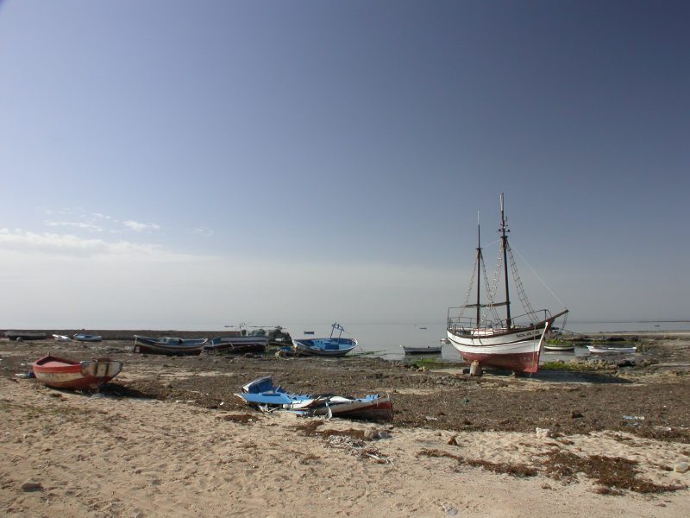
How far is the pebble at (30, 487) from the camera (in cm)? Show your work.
Endpoints: (21, 487), (42, 486)
Actual size ≈ 22.2 cm
Size in the image = √((42 − 21)² + (487 − 486)²) = 21 px
Focal length ≈ 760 px
Depth = focal length × actual size / size in the image = 760 × 22.2 / 21 = 803.4 cm
